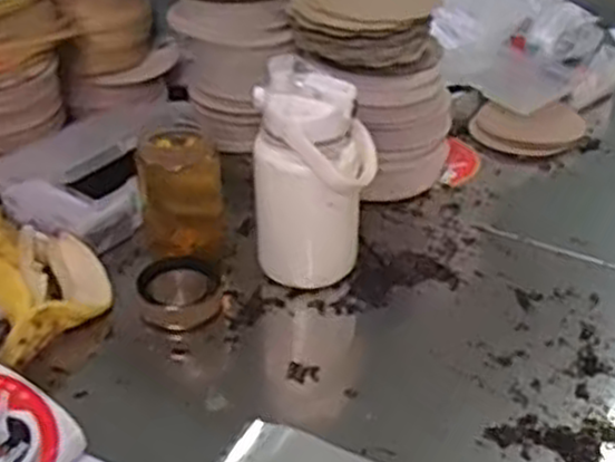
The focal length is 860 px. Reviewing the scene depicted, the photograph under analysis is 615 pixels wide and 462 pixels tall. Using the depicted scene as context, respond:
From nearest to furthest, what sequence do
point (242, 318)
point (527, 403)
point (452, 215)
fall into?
point (527, 403) < point (242, 318) < point (452, 215)

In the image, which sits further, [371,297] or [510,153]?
[510,153]

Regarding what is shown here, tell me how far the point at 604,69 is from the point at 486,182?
1.011ft

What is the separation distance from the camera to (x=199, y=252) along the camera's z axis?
2.917 feet

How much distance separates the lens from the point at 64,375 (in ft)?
2.538

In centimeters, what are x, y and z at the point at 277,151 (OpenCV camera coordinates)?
(-2.5, -7.3, 80.7)

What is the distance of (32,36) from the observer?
938 mm

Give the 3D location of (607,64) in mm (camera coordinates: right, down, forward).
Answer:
(433, -241, 1204)

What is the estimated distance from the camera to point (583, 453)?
69.0 cm

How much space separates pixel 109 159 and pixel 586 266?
1.665ft

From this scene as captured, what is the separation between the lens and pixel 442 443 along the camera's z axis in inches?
27.78

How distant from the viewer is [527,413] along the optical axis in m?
0.728

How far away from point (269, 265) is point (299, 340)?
0.326 feet

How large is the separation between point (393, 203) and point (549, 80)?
336mm

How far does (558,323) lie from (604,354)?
57 millimetres

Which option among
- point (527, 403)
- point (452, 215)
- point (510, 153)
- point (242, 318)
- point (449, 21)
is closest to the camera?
point (527, 403)

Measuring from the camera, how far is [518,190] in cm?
103.8

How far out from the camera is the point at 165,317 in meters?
0.826

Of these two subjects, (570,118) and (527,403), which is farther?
(570,118)

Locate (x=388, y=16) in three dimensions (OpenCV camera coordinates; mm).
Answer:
(87, -226, 915)

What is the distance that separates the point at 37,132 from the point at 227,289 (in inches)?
11.64

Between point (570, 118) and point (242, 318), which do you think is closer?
point (242, 318)

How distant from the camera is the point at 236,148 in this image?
41.96 inches
